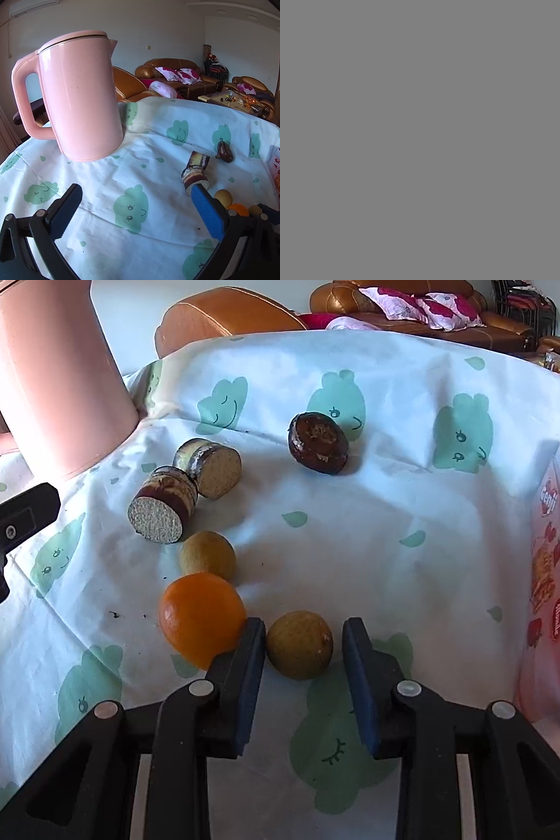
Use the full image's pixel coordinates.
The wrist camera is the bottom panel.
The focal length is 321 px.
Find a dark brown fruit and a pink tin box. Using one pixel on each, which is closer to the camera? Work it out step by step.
Dark brown fruit: pixel (317, 442), depth ≈ 18.4 cm
Pink tin box: pixel (553, 603), depth ≈ 9.6 cm
Depths: 9.6 < 18.4
Closer to the camera: pink tin box
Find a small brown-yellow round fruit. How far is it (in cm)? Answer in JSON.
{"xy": [300, 645], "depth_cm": 10.8}
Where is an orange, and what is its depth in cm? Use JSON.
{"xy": [201, 619], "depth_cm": 10.8}
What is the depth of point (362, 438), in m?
0.20
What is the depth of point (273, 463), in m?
0.21
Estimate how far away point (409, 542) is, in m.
0.15
